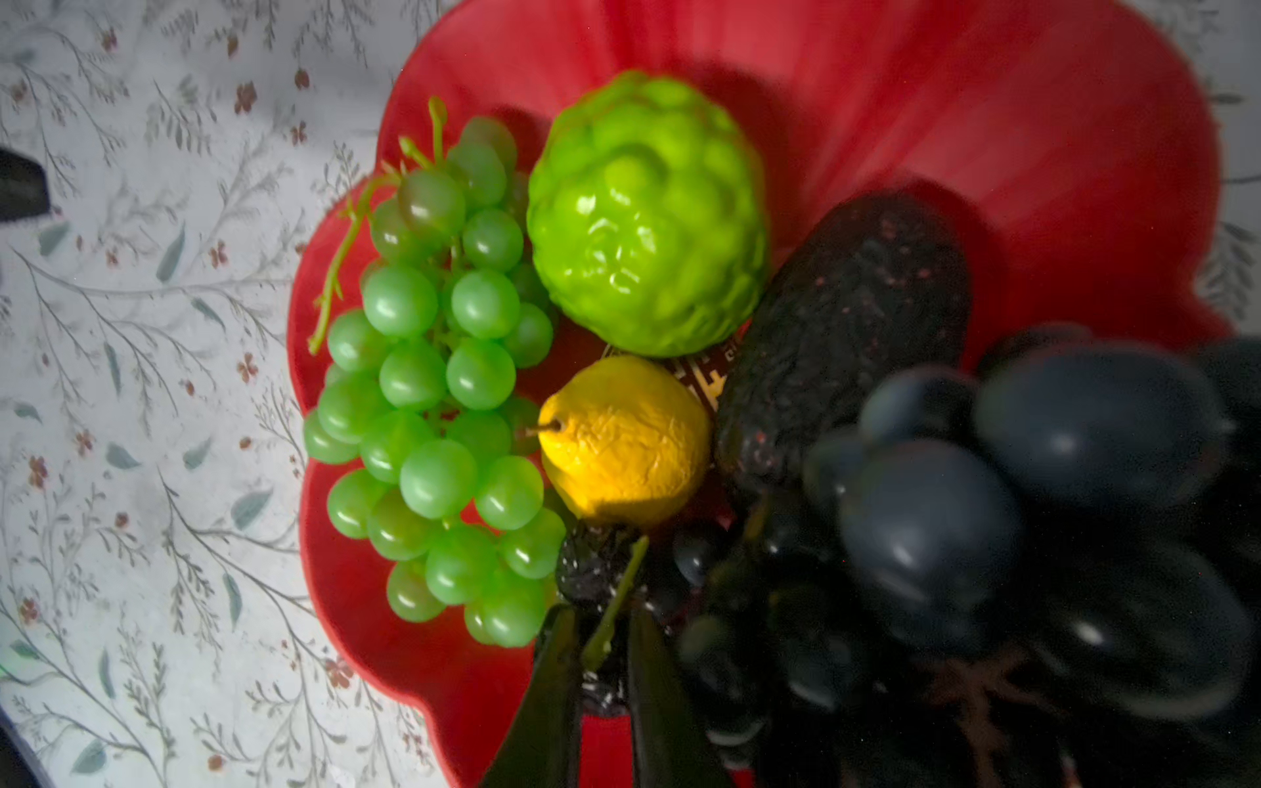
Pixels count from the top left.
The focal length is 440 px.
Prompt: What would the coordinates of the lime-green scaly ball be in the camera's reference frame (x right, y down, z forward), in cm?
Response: (0.8, -3.4, 9.9)

